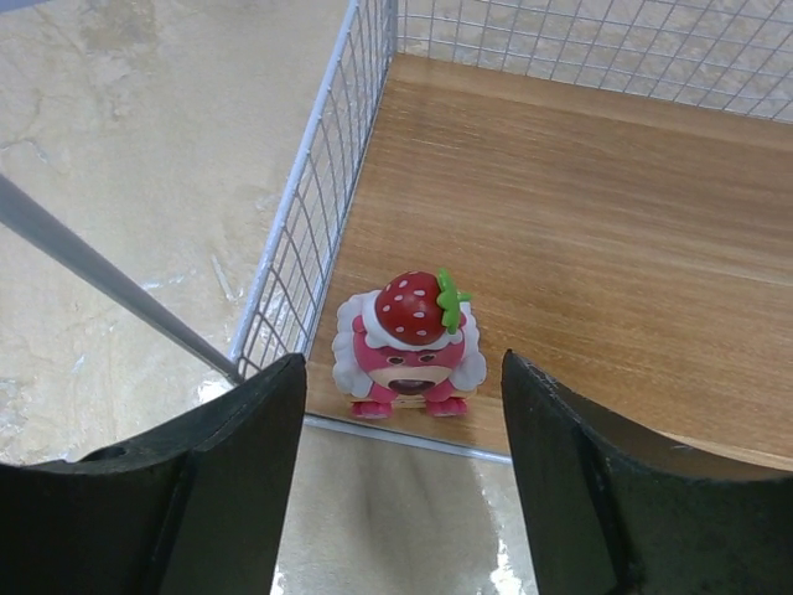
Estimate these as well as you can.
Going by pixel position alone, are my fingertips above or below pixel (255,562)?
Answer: above
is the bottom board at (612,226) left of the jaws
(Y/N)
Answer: N
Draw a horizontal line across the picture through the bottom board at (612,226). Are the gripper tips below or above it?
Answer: below
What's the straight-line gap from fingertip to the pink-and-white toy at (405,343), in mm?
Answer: 10
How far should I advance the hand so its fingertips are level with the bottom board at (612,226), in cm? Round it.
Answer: 9
